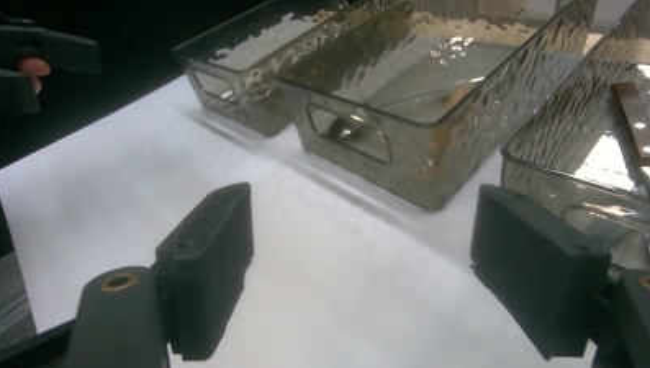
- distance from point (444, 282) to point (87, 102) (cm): 60.4
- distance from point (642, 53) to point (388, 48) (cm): 22.8
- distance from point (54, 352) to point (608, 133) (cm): 33.6
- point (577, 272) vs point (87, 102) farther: point (87, 102)
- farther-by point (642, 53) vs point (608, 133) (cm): 5.0
